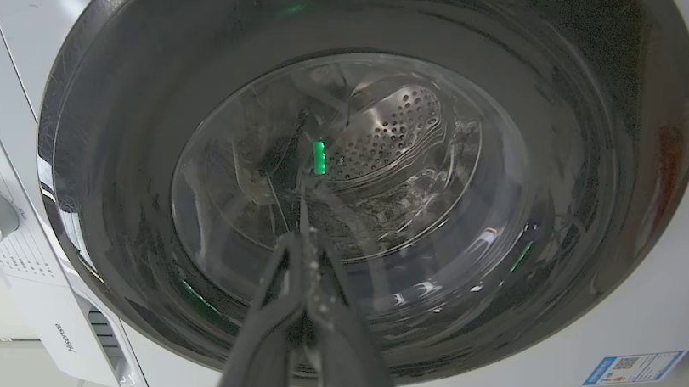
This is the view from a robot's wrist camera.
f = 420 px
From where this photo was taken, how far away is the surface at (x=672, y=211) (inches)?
13.8 in
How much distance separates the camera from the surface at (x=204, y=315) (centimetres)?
39.8 cm
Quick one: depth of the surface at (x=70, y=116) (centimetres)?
26.0 cm
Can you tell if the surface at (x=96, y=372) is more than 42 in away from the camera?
no
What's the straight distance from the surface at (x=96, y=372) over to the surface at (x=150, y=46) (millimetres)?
444 mm
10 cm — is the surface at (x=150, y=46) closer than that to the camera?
no
